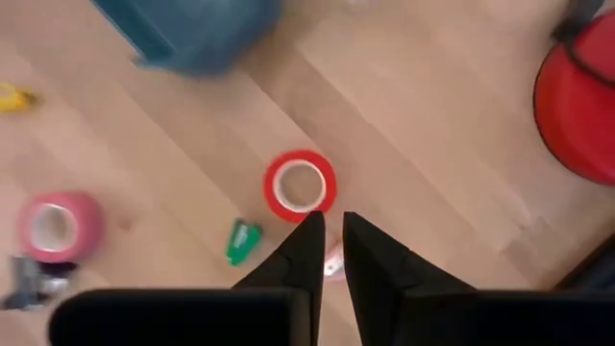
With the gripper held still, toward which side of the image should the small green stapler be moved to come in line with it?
right
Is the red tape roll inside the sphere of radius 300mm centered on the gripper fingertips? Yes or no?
yes
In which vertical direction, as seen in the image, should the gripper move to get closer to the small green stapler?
down
